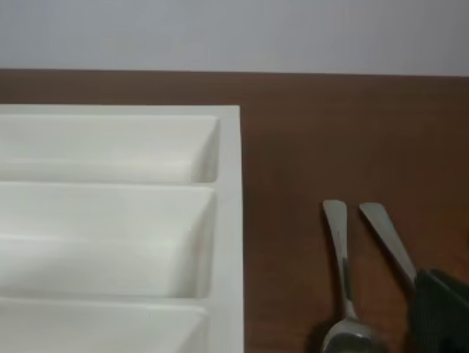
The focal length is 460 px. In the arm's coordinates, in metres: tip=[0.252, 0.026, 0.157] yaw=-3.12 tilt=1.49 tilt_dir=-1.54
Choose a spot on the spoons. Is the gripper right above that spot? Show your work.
Spoons: pixel (347, 321)
Going straight down, the gripper lands: below the picture
Gap right in the picture ≈ 0.089 m
Gap up in the picture ≈ 0.113 m
Picture right, in the arm's axes = (cos(yaw), sin(yaw)) = (cos(-3.12), sin(-3.12)) = (-1.000, -0.022)
Picture up, in the arm's axes = (-sin(yaw), cos(yaw)) = (0.022, -1.000)
Move = gap right * picture right + gap up * picture up = 0.089 * (-1.000, -0.022) + 0.113 * (0.022, -1.000) = (-0.087, -0.115) m
New position = tip + move = (0.252, 0.026) + (-0.087, -0.115) = (0.165, -0.089) m
Distance to move = sqrt((-0.087)^2 + (-0.115)^2) = 0.144 m
Lined up (within 0.02 m)? 0.144 >= 0.02, so no
